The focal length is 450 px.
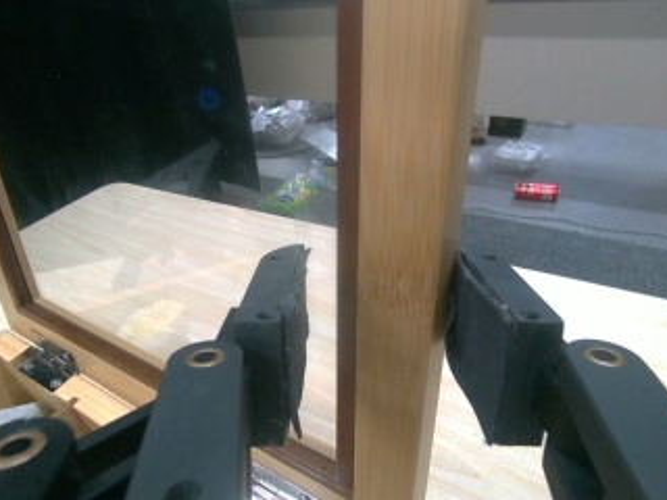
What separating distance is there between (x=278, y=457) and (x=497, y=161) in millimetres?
1867

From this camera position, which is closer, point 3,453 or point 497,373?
point 3,453

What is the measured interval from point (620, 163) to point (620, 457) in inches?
79.69

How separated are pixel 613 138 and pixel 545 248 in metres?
0.89

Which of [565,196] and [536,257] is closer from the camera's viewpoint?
[536,257]

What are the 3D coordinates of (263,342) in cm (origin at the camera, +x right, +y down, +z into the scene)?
(-1.1, 1.5, 7.4)

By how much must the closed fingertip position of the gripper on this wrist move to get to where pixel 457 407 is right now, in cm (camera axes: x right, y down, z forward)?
(6.1, 8.2, 14.2)

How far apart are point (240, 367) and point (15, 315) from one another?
213 mm

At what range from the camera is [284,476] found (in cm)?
14.8

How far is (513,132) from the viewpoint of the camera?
200.9cm

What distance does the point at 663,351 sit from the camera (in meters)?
0.27

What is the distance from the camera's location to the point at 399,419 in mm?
95

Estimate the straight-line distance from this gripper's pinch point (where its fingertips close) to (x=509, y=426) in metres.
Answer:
0.05

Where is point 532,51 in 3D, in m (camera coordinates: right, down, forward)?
(0.558, -0.559, 1.263)

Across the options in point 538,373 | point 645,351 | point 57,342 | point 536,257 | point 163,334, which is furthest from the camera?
point 536,257

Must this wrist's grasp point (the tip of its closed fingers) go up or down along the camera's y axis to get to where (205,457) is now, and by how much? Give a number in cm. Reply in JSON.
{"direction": "down", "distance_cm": 1.7}

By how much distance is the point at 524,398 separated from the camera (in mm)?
75

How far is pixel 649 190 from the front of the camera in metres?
1.56

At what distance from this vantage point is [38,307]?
220mm

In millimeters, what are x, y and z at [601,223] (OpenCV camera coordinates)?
(859, -84, 1445)

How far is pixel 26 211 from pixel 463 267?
194 millimetres

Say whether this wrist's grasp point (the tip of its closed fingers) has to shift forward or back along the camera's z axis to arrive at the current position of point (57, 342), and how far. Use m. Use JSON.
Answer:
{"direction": "forward", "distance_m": 0.099}

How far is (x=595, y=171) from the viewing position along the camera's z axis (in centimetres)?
170.2

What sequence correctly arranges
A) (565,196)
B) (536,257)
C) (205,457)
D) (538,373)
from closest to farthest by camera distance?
1. (205,457)
2. (538,373)
3. (536,257)
4. (565,196)

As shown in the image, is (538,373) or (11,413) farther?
(11,413)

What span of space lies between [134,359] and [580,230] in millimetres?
1518

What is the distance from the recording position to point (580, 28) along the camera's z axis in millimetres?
1182
